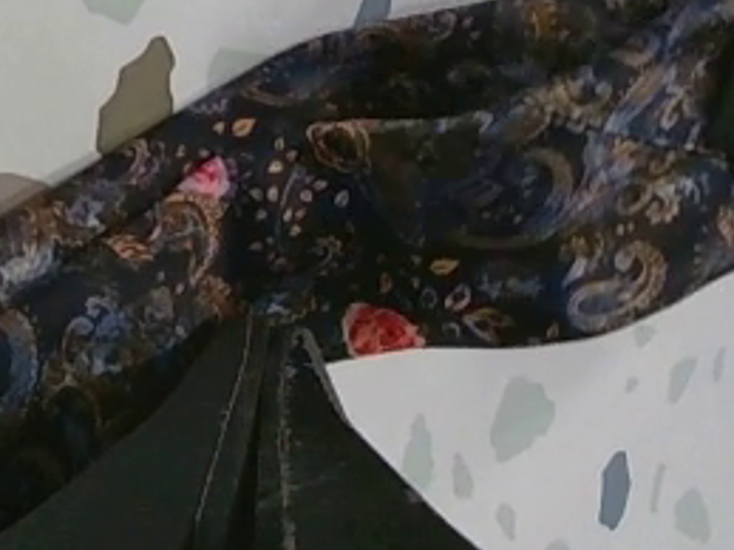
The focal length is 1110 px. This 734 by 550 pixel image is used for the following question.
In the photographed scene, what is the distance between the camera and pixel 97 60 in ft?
0.445

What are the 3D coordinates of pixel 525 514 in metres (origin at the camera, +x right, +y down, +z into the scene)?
(0.030, 0.044, 0.214)

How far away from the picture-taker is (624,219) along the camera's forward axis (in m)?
0.136

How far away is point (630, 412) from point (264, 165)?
0.412ft

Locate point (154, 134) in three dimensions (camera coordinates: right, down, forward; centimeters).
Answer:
(-2.8, -1.8, 14.1)

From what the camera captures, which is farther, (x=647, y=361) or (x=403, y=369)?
(x=647, y=361)

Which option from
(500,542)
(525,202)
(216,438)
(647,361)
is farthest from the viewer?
(647,361)

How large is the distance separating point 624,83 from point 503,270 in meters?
0.027

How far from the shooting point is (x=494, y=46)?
0.146 metres

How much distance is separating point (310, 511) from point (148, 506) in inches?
0.49

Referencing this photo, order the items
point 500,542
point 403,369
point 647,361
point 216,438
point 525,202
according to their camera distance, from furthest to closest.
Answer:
point 647,361
point 500,542
point 403,369
point 525,202
point 216,438

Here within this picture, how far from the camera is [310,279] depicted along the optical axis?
0.482 ft

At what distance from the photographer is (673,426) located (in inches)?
10.05

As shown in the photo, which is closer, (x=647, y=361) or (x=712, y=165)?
(x=712, y=165)

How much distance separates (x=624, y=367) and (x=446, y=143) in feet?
0.395

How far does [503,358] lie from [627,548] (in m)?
0.066

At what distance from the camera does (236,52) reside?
0.498 ft

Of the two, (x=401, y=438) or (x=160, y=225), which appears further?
(x=401, y=438)

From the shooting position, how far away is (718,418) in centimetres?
27.3

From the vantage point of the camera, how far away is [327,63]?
0.497 ft

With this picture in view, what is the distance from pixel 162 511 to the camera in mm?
86

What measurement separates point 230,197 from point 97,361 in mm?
28

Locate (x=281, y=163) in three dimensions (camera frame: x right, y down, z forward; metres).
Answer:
(-0.011, -0.015, 0.145)
